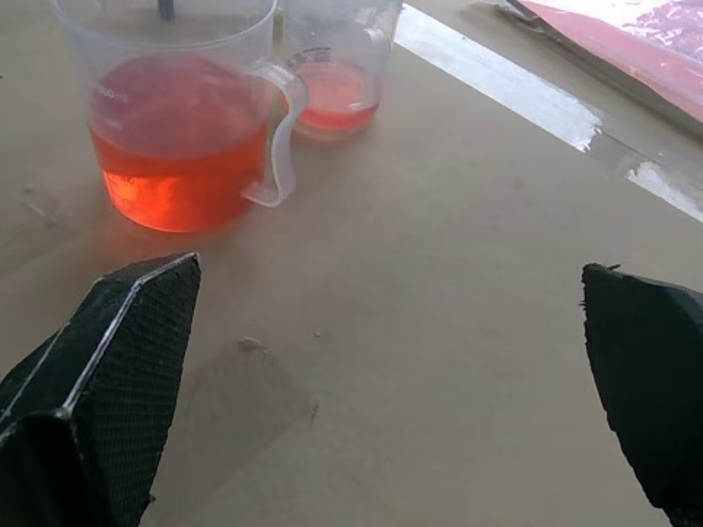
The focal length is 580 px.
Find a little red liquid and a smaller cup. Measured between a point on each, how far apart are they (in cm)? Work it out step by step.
Little red liquid: pixel (334, 111), depth ≈ 34.0 cm
Smaller cup: pixel (337, 32), depth ≈ 31.3 cm
Gap in the image plane ≈ 3.7 cm
Depth gap = 34.0 - 31.3 = 2.7 cm
Total distance = √(gap in the image plane² + depth gap²) = √(3.7² + 2.7²) = 4.6 cm
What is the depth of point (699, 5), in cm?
47.8
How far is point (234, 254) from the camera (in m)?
0.27
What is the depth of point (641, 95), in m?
0.41
